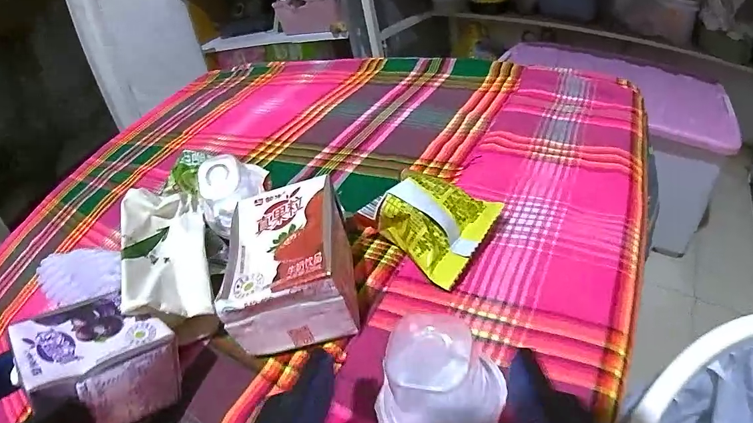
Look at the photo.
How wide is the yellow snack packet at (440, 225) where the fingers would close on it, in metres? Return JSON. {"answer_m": 0.047}
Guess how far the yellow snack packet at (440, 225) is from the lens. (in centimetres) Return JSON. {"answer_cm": 17.9}
